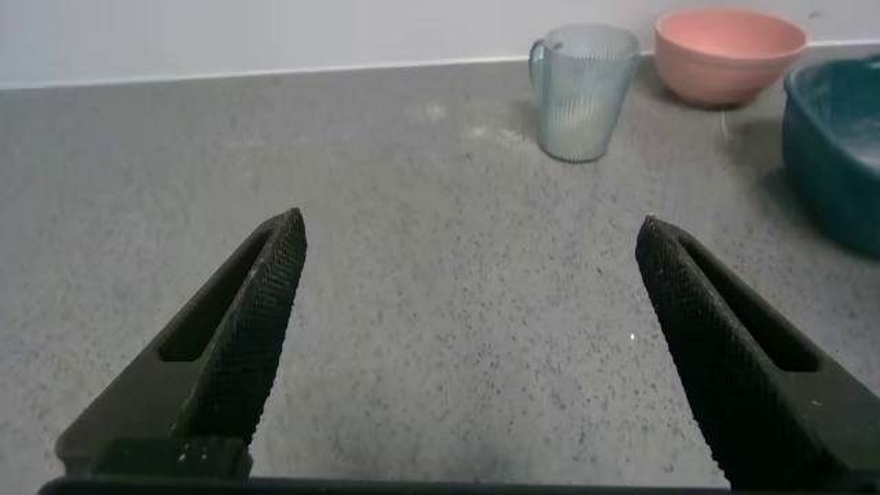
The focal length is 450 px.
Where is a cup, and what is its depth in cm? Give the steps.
Location: (582, 90)
Endpoints: (534, 93), (626, 93)
Size in the image = 626 - 534 = 92 px
Physical size ≈ 8.5 cm
Depth = focal length * physical size / size in the image = 450 * 8.5 / 92 = 41.6 cm
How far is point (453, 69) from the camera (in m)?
0.624
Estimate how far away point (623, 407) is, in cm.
26.8
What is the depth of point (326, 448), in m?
0.260
